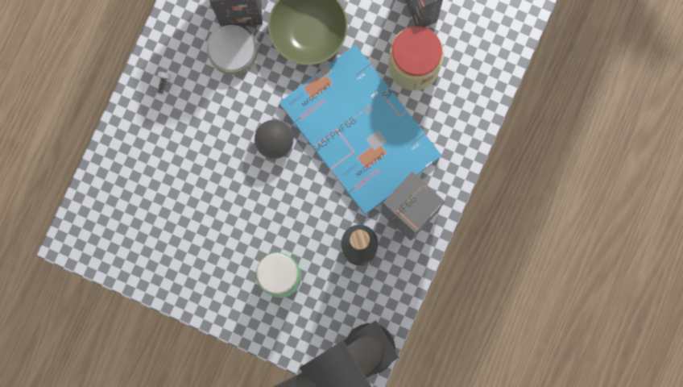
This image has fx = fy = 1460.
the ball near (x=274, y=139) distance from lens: 2.4 m
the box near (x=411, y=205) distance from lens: 2.3 m
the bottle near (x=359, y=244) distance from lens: 2.2 m
